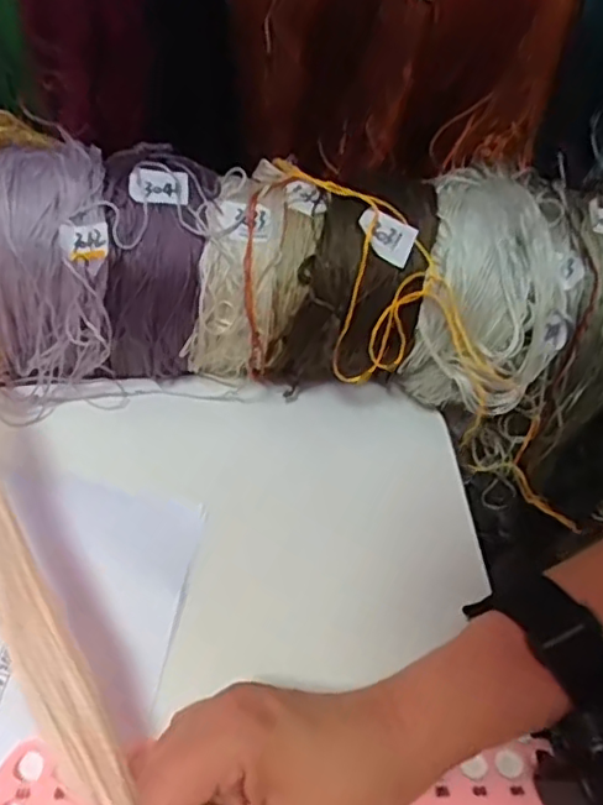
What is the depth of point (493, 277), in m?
0.338
